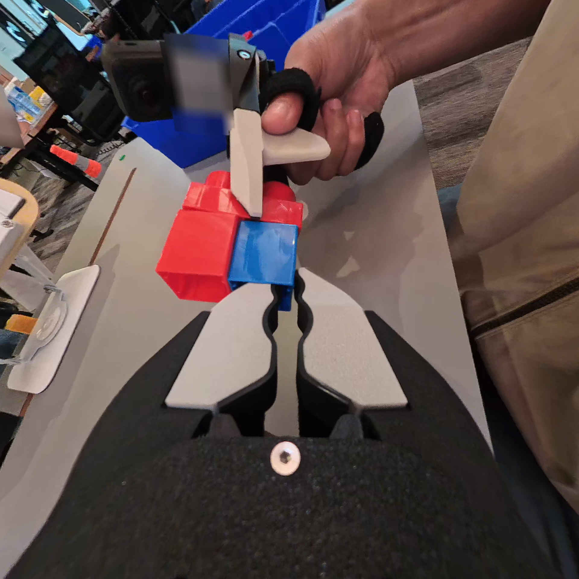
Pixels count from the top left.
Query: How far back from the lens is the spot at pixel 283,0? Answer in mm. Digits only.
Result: 373
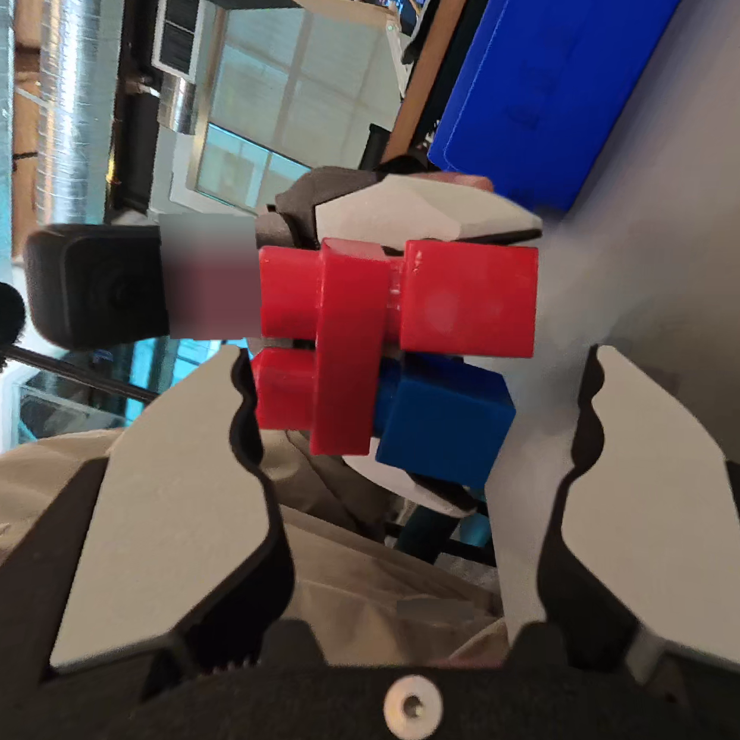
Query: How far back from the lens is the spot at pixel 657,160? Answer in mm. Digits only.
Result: 246
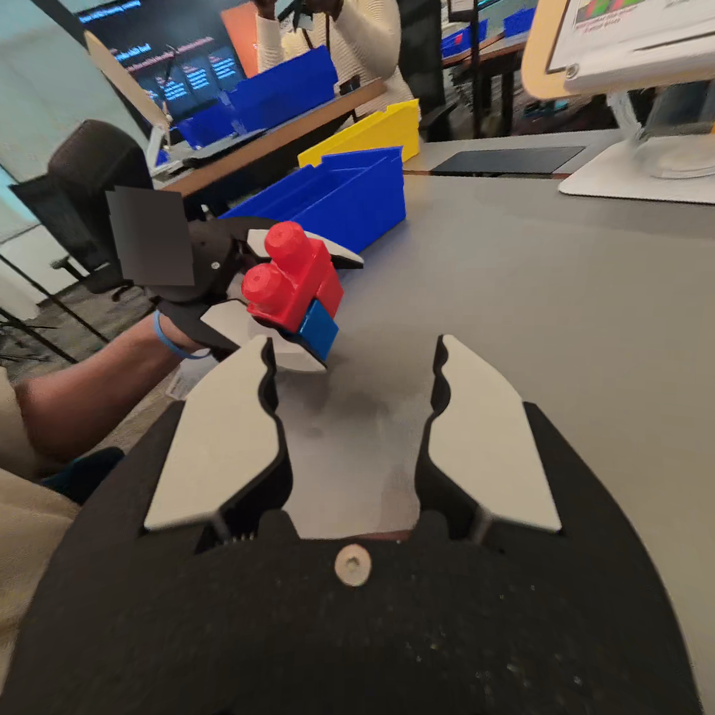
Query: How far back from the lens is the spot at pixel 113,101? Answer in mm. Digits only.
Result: 3645
